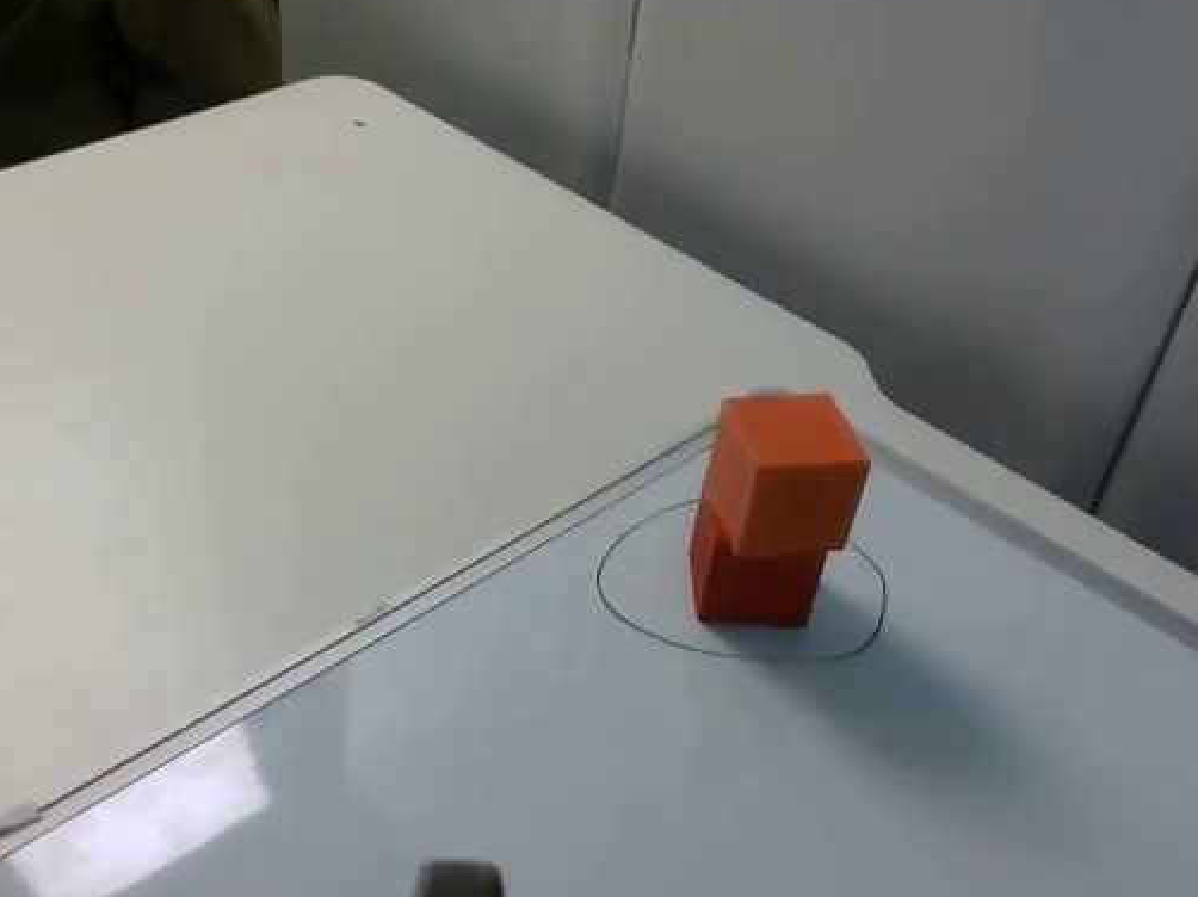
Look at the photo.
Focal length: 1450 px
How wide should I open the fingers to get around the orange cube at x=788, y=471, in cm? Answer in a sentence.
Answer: The true width of the orange cube at x=788, y=471 is 7.0 cm.
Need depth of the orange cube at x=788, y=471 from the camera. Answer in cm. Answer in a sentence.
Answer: In this image, the depth of the orange cube at x=788, y=471 is roughly 59.7 cm.
